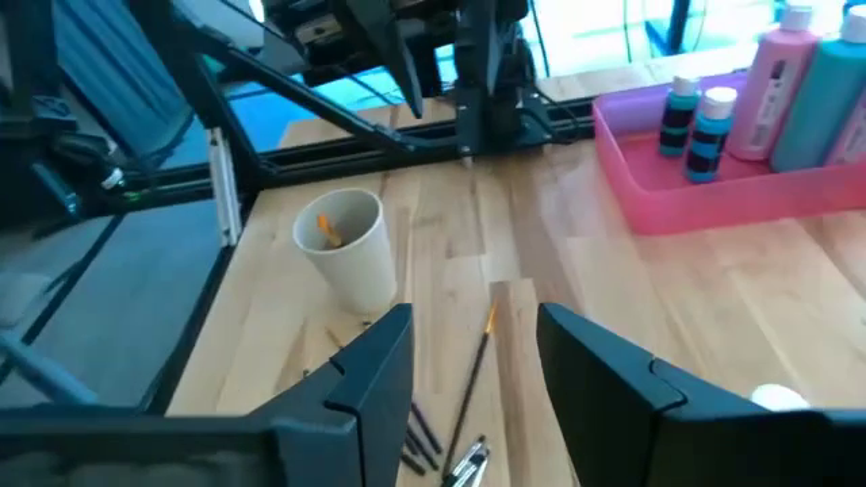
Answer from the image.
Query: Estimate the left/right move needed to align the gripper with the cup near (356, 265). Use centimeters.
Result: Measured sideways from the fingers, the position of the cup near (356, 265) is 8.5 cm to the left.
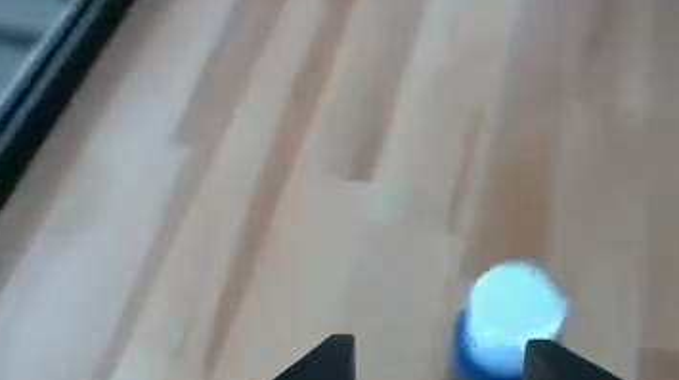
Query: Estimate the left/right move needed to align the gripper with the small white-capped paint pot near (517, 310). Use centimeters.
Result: Measured sideways from the fingers, the position of the small white-capped paint pot near (517, 310) is 2.6 cm to the right.
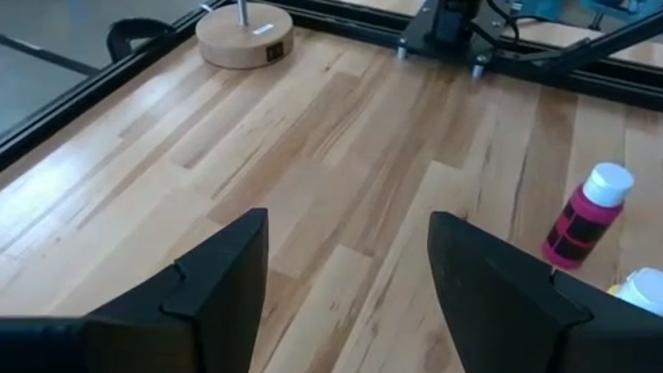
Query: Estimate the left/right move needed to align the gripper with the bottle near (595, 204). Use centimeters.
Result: Measured sideways from the fingers, the position of the bottle near (595, 204) is 20.0 cm to the right.
